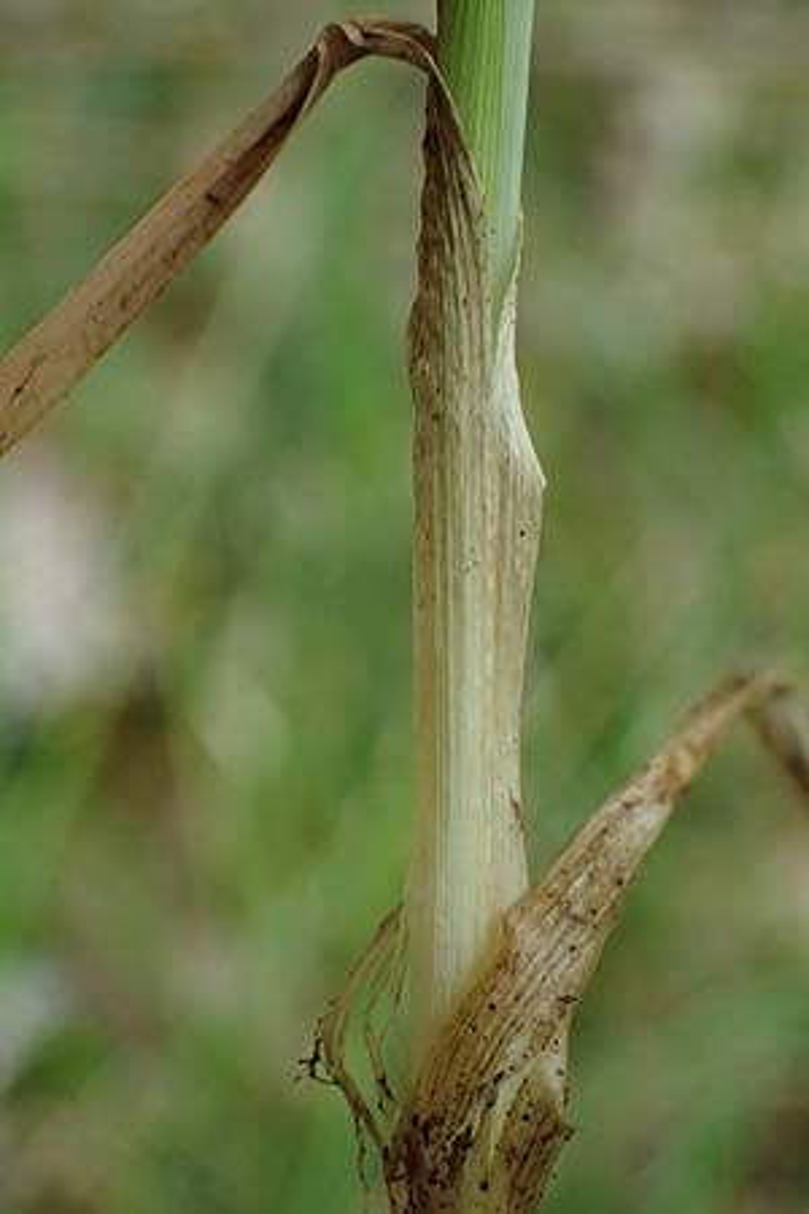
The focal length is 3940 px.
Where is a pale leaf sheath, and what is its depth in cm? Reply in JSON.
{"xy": [462, 592], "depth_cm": 20.1}
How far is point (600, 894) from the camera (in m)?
0.21
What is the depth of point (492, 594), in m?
0.20
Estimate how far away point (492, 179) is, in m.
0.20
